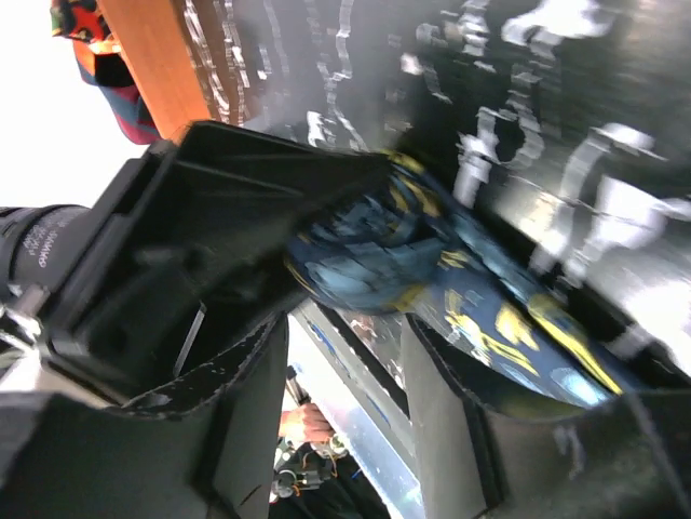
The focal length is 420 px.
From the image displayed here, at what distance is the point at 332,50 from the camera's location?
0.565 feet

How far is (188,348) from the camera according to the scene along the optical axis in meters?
0.164

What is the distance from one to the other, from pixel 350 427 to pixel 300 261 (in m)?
0.552

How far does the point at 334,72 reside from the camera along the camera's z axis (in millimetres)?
180

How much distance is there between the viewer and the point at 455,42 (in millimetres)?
119

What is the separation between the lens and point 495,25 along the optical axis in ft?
0.346

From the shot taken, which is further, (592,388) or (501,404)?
(592,388)

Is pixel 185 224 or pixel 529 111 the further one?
pixel 185 224

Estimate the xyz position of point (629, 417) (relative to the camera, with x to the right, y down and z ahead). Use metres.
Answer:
(0.023, 0.012, 0.034)

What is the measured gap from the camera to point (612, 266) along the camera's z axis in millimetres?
113

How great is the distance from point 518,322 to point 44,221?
0.180 metres

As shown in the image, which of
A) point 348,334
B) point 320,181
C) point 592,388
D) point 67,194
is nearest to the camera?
point 592,388

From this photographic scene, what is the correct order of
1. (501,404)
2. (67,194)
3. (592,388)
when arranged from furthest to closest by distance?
1. (67,194)
2. (592,388)
3. (501,404)

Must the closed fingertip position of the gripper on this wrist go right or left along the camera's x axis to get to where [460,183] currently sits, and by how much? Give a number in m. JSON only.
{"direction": "right", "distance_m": 0.041}

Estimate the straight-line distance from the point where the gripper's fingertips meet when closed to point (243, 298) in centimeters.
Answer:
5.0

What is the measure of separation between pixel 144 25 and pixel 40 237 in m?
0.242

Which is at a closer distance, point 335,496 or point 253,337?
point 253,337

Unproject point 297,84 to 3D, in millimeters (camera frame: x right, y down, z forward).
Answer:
(-27, -91, 214)

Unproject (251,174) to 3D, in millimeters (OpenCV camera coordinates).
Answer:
(-38, -34, 163)

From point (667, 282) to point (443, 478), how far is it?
7.3 centimetres

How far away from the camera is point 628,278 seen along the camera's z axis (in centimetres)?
11.1

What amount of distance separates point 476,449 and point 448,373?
0.095ft

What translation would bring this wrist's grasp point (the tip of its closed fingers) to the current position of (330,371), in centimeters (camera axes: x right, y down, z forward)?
(-2.2, 11.5, 38.1)

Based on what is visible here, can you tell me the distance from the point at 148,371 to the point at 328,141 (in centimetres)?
13.8

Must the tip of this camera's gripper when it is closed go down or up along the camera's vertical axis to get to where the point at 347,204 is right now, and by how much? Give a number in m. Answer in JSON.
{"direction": "up", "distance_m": 0.041}

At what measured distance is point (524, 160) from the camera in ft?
0.394

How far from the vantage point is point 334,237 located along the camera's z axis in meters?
0.152
